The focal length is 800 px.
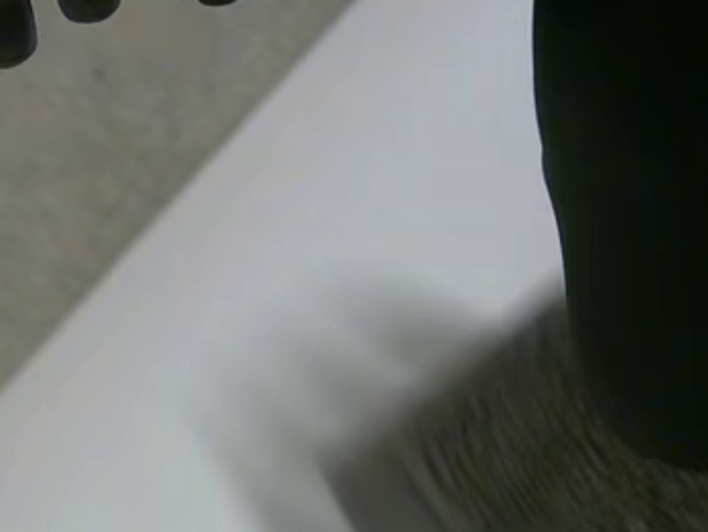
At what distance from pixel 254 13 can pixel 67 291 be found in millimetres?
239

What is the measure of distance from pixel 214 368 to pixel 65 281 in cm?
25.4

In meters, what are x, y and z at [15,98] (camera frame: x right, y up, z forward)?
(-0.226, 0.112, 0.510)

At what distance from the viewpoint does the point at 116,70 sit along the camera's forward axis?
1.753 ft

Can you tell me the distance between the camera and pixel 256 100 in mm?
581

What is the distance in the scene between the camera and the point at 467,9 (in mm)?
455

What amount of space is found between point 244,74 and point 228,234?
172mm

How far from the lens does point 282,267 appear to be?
1.229ft

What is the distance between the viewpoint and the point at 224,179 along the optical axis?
524 millimetres

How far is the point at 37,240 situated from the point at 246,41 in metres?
0.205

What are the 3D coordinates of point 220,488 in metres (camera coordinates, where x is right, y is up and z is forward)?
(-0.049, -0.081, 0.283)

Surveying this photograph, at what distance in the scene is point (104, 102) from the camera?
0.536 m

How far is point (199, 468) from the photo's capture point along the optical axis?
30.1cm

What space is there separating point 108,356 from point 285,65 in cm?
25.7

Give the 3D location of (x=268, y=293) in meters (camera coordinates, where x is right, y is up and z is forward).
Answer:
(-0.040, -0.013, 0.365)

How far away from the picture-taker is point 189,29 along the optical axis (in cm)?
54.9

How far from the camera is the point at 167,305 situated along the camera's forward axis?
44.0cm
